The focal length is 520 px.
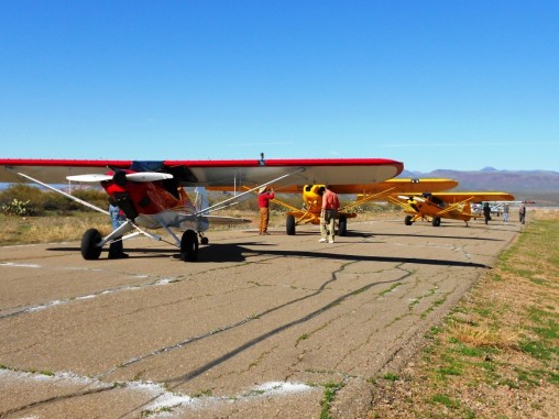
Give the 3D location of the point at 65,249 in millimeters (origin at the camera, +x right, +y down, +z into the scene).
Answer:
(-5687, 1053, 13655)

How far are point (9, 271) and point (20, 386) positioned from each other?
6.37m

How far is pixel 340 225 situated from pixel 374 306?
1484 cm

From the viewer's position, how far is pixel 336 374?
4226 millimetres

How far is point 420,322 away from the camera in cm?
629

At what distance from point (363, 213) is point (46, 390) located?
52035 millimetres

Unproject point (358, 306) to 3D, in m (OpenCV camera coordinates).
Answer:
(1.08, 1.33, 7.13)

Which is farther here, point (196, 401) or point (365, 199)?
point (365, 199)

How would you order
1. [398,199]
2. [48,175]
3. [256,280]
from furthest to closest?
[398,199], [48,175], [256,280]

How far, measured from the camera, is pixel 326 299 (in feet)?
24.5

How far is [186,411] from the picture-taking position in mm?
3367

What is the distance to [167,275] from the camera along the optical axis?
9.31 metres

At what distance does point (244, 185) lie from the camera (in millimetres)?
15063

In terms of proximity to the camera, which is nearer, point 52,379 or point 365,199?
point 52,379

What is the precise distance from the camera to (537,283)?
11272mm

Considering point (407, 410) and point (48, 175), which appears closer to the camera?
point (407, 410)

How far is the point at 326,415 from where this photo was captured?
11.2ft

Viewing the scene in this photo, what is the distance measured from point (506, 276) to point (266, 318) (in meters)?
7.53

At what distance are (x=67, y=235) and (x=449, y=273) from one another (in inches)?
488

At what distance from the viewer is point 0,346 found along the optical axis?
4658mm

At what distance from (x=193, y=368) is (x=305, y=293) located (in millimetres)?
3874

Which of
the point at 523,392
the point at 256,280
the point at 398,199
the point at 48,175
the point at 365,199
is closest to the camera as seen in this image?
the point at 523,392

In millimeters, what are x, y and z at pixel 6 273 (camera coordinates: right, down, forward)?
(-4805, 1122, 9026)
